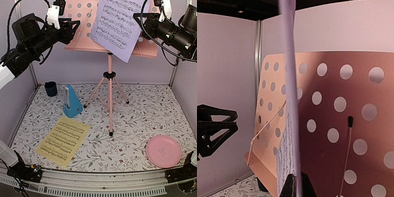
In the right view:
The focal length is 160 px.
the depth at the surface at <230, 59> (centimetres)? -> 75.7 cm.
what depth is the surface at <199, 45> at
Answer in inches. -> 23.9 in.
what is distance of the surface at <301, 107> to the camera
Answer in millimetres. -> 244 mm.
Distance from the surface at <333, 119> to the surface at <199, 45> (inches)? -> 27.6 in.
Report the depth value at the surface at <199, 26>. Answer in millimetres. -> 587 mm.
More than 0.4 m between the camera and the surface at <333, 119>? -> No.
